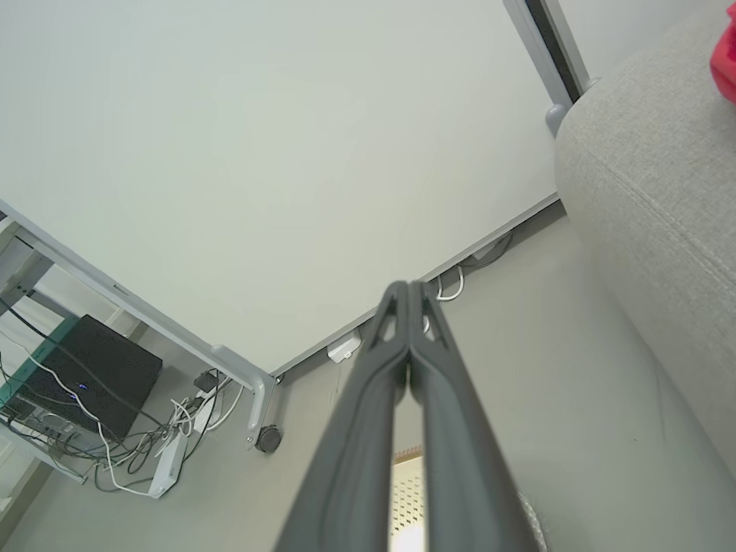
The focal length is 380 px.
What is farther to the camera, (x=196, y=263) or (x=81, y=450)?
(x=81, y=450)

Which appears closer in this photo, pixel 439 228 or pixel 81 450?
pixel 439 228

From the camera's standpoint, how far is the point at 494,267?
2.747 feet

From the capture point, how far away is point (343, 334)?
3.216 feet

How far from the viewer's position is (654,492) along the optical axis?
38.7cm

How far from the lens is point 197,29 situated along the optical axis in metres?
0.60

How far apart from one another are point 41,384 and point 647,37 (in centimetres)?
230.7

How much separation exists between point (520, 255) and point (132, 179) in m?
0.80

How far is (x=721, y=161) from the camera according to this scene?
205 millimetres

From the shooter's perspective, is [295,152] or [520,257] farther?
[520,257]

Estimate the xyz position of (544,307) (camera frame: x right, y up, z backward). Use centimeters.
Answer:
(33.0, -5.8, -66.7)

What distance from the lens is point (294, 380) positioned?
112.1 cm

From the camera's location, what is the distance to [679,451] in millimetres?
392

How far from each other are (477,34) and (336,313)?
65.7cm

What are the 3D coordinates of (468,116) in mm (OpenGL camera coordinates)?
(182, 291, -660)

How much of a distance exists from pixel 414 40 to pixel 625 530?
2.439 ft

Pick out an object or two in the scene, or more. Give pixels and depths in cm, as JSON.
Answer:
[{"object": "seat", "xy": [729, 231], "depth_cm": 18.5}]

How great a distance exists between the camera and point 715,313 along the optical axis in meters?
0.19
